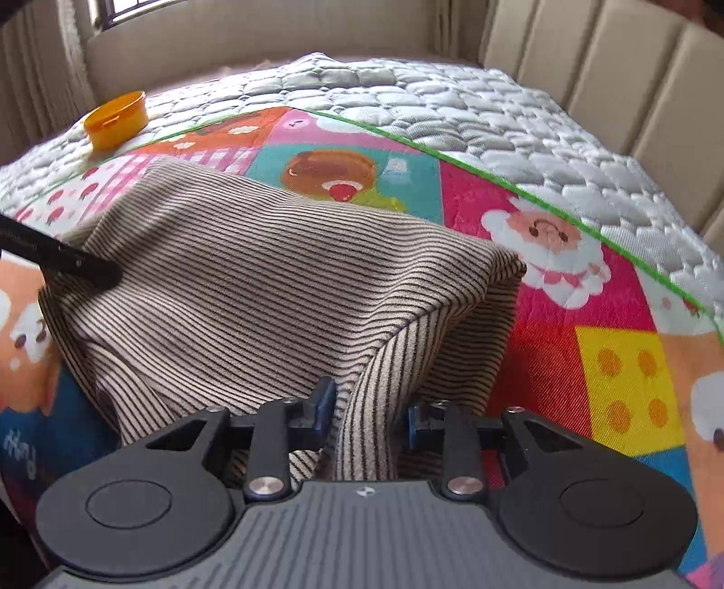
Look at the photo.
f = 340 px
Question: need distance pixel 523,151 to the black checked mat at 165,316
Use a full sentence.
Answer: I don't see the black checked mat anywhere in the frame.

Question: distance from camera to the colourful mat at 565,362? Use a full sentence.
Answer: As far as I can tell, the colourful mat at 565,362 is 19.1 cm from the camera.

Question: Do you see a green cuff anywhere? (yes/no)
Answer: no

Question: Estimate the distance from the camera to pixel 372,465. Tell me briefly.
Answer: Measured from the camera, pixel 372,465 is 10.2 cm away.

